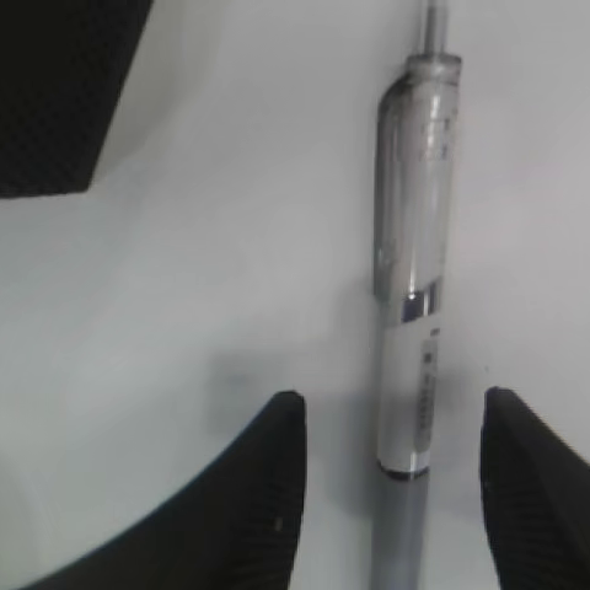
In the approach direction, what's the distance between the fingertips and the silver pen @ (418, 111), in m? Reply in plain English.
Along where the gripper points, the separation between its tips and the silver pen @ (418, 111) is 0.022 m.
